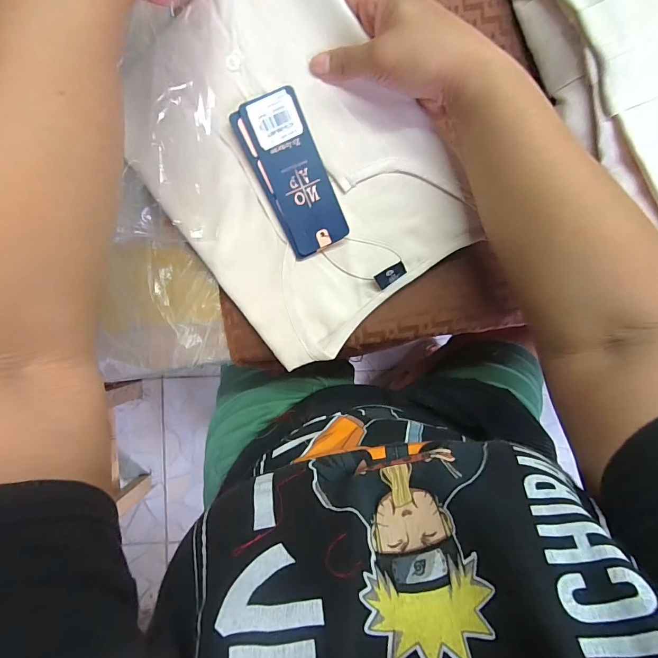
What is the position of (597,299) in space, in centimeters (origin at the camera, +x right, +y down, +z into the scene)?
(16.0, -1.8, 22.4)

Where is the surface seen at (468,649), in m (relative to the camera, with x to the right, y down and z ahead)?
(0.059, 0.137, 0.160)

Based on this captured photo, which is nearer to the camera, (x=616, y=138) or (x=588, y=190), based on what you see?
(x=588, y=190)

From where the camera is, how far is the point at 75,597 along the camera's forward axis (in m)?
0.135

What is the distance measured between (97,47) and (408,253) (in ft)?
0.754

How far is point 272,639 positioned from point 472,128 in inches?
11.82

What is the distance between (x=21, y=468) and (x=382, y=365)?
0.920 meters

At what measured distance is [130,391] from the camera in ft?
3.007

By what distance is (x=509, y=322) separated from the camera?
0.339 meters

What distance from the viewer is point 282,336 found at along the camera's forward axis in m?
0.312

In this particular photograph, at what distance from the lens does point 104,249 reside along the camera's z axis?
0.650 ft

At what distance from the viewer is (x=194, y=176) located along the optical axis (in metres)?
0.303

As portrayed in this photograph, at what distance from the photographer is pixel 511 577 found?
6.38 inches

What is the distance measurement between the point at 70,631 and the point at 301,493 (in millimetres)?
115

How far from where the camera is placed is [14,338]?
0.520ft

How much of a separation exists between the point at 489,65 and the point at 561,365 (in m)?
0.196

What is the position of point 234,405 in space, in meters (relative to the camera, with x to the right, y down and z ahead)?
(-0.117, 0.095, 0.463)

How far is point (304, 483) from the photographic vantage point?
9.04 inches

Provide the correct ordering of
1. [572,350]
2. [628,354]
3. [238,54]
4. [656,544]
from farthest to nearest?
[238,54] → [572,350] → [628,354] → [656,544]

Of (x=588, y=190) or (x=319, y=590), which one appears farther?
(x=588, y=190)

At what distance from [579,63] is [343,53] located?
0.198 metres

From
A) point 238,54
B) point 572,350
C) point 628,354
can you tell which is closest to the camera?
point 628,354

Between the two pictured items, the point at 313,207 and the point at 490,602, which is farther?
the point at 313,207
